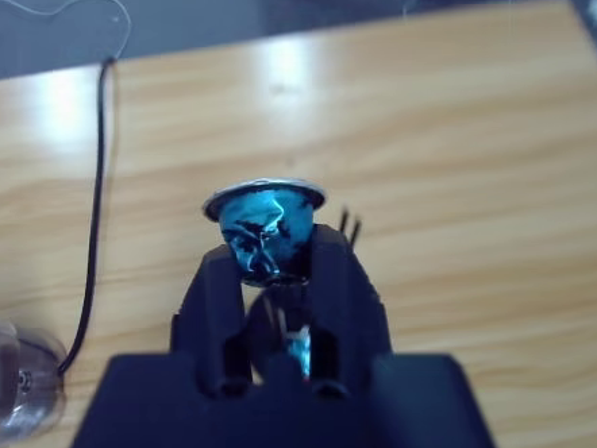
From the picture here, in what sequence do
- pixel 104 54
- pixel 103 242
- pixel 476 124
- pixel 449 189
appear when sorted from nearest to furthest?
pixel 103 242, pixel 449 189, pixel 476 124, pixel 104 54

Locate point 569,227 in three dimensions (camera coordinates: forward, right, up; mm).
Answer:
(413, 270, -4)

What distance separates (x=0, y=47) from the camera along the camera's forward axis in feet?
5.098

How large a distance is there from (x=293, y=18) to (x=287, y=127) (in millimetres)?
1350

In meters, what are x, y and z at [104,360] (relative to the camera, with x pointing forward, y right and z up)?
(0.345, -0.175, -0.123)

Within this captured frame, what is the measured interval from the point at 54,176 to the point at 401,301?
0.385m

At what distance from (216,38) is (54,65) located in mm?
615

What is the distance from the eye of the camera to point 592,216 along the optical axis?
41.8 cm

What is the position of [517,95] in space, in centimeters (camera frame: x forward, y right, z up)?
(48.1, 24.9, 14.5)

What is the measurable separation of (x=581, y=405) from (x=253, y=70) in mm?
474

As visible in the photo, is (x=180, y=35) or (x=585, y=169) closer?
(x=585, y=169)

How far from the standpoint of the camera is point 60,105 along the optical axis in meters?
0.467

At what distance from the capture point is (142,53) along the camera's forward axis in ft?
5.063

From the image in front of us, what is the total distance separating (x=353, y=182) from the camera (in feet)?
1.412

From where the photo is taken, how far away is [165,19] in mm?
1618

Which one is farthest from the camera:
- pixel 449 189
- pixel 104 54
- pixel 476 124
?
pixel 104 54

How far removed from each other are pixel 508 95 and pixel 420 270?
243 millimetres

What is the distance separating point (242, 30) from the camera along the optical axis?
159.6 centimetres

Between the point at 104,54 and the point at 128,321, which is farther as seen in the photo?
the point at 104,54

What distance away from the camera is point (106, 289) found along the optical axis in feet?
1.231

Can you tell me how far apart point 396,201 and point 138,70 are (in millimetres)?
339

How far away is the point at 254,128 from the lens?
45.7cm

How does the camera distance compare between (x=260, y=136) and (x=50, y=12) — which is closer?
(x=260, y=136)
